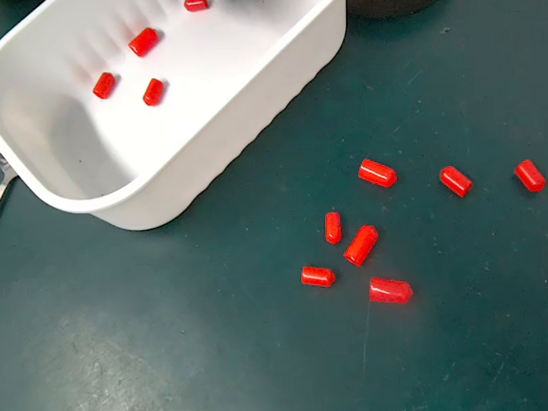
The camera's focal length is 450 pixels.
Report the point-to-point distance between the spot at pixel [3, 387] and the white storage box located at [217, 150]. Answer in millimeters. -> 195 millimeters
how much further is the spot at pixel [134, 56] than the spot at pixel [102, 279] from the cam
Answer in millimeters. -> 69 millimeters
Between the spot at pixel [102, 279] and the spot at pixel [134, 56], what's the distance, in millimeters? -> 176 millimeters
